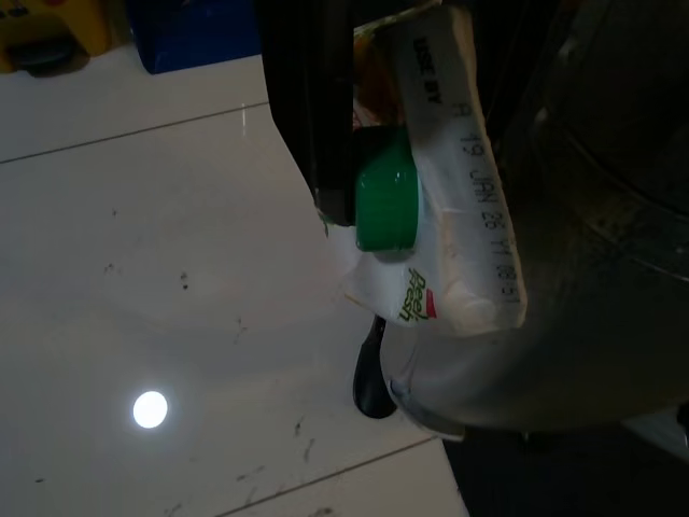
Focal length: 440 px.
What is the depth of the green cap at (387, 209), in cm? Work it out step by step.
True size ~ 2.1 cm
Opposite edges: (387, 144), (387, 250)
Size in the image = 250 - 144 = 106 px
Distance from the camera = focal length * true size / size in the image = 440 * 2.1 / 106 = 8.7 cm
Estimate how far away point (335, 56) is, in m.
0.07
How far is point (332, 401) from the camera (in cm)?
58.3
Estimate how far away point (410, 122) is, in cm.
7.7
